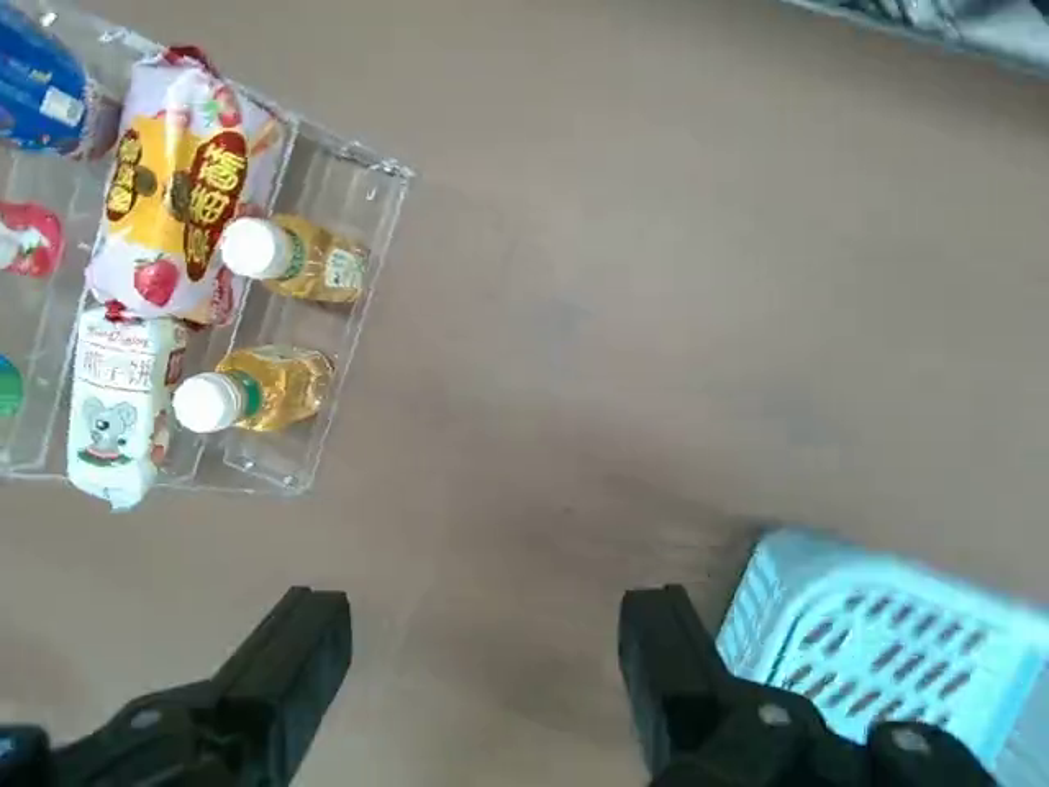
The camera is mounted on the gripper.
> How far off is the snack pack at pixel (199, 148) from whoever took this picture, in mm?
Around 422 millimeters.
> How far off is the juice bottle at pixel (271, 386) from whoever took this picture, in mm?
Around 493 millimeters.
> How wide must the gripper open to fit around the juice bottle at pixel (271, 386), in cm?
Around 6.6 centimeters.
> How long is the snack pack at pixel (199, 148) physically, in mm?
Around 161 millimeters.
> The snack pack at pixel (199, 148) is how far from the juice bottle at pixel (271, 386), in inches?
Around 6.9 inches.
